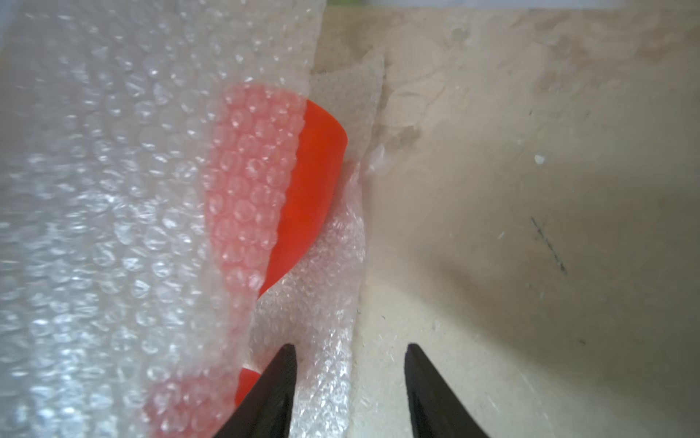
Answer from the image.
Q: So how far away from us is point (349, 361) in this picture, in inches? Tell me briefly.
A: In this image, the depth of point (349, 361) is roughly 6.3 in.
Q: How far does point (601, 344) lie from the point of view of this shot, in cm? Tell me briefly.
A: The distance from the camera to point (601, 344) is 11.5 cm.
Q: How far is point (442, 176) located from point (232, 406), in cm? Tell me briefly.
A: distance from point (442, 176) to point (232, 406) is roughly 15.8 cm
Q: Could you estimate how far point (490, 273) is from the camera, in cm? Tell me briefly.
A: From the viewpoint of this photo, point (490, 273) is 14.0 cm away.
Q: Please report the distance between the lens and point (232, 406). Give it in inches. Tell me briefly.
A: The distance from the camera to point (232, 406) is 3.7 in.
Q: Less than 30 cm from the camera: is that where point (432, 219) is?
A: yes
